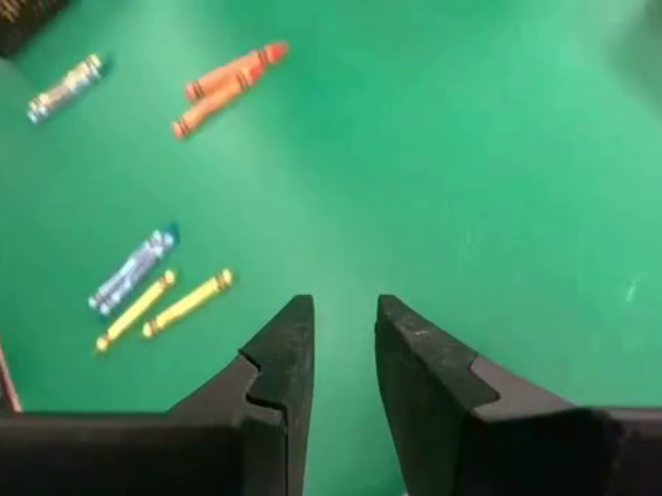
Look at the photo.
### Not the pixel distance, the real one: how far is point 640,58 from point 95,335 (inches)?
17.1 inches

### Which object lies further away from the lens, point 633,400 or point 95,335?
Point 95,335

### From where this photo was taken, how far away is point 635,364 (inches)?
10.4 inches

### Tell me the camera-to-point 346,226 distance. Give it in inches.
12.5 inches

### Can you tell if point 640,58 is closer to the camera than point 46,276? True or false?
True

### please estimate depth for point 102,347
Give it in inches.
13.0 inches

